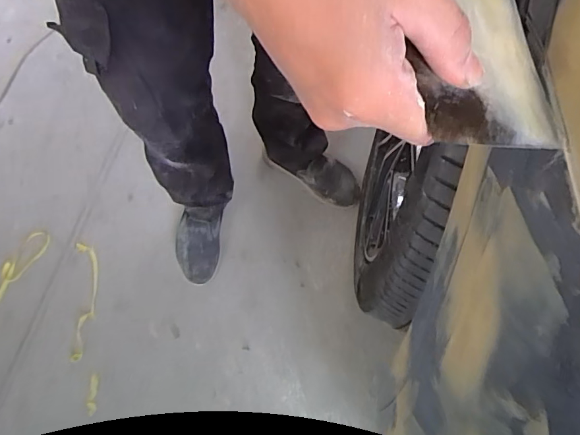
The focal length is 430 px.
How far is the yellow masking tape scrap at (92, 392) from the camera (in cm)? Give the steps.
Opposite edges: (94, 373), (90, 416)
Actual size ≈ 9.2 cm
Apparent size = √((94 - 90)² + (416 - 373)²) = 43 px
Depth = focal length × actual size / apparent size = 430 × 9.2 / 43 = 92.0 cm
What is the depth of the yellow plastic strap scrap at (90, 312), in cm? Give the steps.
Opposite edges: (87, 244), (81, 358)
Actual size ≈ 26.4 cm
Apparent size = √((87 - 81)² + (358 - 244)²) = 114 px
Depth = focal length × actual size / apparent size = 430 × 26.4 / 114 = 99.6 cm
